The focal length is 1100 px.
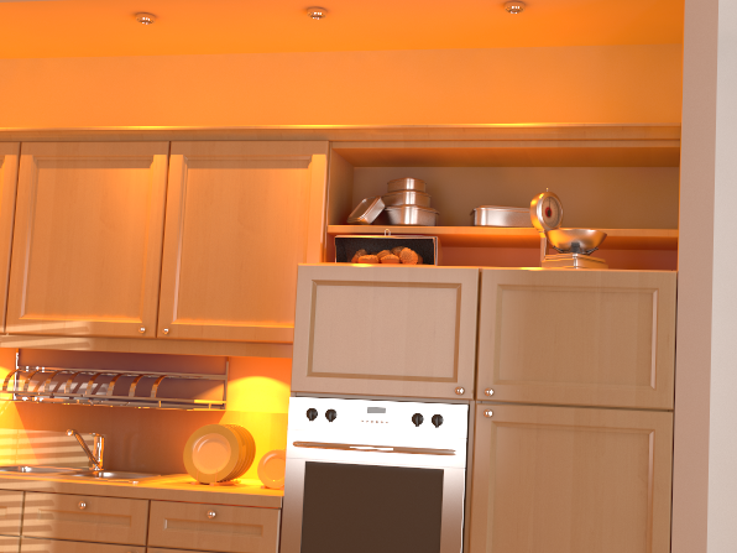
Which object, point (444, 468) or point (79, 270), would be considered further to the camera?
point (79, 270)

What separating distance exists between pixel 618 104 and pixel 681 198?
0.79 m

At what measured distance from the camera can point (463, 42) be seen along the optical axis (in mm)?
4054

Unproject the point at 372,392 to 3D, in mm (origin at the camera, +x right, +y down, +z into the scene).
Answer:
(14, 364, 3426)

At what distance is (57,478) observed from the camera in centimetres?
374

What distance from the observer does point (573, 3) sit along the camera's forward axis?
3592mm

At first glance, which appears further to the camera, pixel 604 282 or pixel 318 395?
pixel 318 395

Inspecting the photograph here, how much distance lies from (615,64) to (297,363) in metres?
1.60

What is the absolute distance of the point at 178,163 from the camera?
13.1 feet

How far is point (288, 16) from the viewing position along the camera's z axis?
3.90 m

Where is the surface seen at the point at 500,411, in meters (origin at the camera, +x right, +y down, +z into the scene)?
(0.40, 0.41, 3.31)

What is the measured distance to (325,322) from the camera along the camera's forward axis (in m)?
3.51

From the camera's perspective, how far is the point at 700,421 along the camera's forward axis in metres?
3.16

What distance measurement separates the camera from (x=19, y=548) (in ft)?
12.1

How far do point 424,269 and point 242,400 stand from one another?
1101 millimetres

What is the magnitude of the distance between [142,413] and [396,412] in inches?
50.9

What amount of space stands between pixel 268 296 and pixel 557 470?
120 centimetres

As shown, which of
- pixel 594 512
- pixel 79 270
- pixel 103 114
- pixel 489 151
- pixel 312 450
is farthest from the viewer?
pixel 103 114

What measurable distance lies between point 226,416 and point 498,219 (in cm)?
129

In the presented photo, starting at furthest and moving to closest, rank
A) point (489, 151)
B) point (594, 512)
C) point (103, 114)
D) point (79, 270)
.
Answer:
point (103, 114)
point (79, 270)
point (489, 151)
point (594, 512)

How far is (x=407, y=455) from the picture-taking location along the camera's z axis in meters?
3.38

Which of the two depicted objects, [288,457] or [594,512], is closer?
[594,512]

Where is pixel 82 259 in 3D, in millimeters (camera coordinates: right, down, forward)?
(-1039, -62, 4060)
